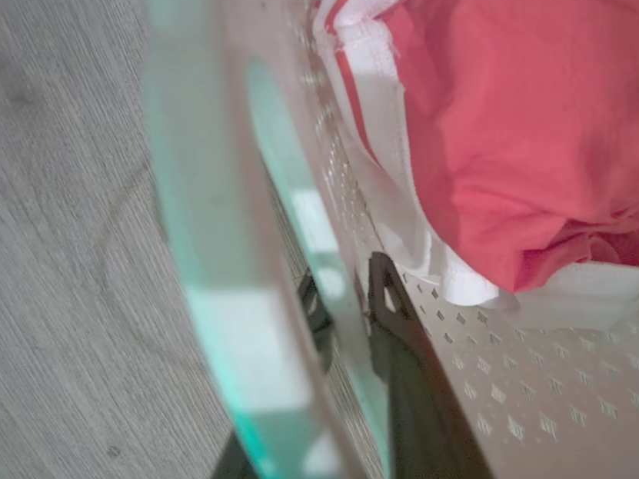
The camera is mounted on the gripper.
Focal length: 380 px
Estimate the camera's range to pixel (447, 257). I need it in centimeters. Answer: 15.7 cm.
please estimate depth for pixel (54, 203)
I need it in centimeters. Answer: 26.7 cm.
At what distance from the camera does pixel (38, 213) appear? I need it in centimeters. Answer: 26.9 cm.
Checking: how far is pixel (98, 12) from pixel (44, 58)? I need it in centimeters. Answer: 4.6 cm.
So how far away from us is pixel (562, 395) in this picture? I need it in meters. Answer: 0.169 m.
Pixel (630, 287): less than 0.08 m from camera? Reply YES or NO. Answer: NO.
